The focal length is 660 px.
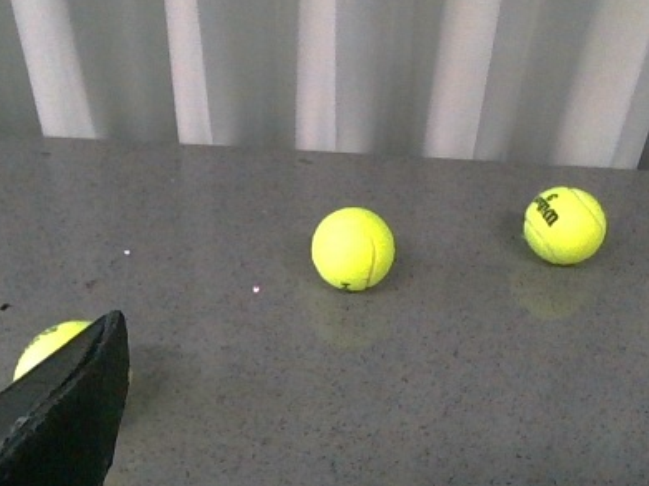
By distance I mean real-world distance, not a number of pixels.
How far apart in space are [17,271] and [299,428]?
11.03 inches

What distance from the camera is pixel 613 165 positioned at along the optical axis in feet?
2.427

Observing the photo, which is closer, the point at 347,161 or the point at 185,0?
the point at 185,0

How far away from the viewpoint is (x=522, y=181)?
719 mm

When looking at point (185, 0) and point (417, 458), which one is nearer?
point (417, 458)

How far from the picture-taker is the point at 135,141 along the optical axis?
2.516 feet

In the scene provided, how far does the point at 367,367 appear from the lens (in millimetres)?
477

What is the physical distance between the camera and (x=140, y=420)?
16.88 inches

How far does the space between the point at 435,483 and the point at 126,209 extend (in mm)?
384

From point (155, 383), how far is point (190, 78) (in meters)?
0.366

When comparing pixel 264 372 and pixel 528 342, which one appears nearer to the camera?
pixel 264 372

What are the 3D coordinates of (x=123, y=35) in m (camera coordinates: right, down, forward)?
(-0.216, -0.223, 0.701)

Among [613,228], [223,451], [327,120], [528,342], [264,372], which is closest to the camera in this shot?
[223,451]

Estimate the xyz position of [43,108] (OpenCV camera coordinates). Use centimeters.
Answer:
(-31.6, -15.2, 73.9)

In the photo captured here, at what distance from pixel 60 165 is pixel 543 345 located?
0.511 meters

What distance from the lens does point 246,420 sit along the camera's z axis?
0.433 meters

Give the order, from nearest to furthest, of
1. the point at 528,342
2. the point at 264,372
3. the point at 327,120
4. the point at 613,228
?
the point at 264,372 → the point at 528,342 → the point at 613,228 → the point at 327,120

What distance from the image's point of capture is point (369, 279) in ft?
1.745

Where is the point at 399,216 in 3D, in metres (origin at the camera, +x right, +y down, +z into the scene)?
(0.073, -0.026, 0.646)

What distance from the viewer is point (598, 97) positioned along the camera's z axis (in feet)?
2.307

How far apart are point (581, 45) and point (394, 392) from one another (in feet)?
1.464

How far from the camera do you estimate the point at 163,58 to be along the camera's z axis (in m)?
0.706

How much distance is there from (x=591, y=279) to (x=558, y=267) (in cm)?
2.9
